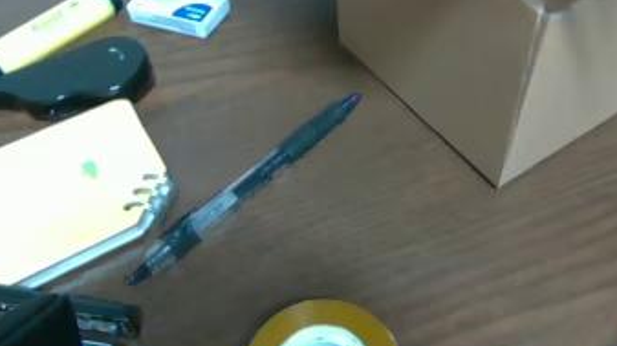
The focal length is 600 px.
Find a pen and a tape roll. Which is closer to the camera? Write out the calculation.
Pen: pixel (182, 237), depth ≈ 25.3 cm
Tape roll: pixel (315, 328), depth ≈ 21.4 cm
Comparison: 21.4 < 25.3
Answer: tape roll
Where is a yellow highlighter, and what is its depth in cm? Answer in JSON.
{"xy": [10, 52], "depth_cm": 33.1}
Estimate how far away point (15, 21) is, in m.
0.373
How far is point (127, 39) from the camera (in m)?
0.329
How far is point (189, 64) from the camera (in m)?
0.341
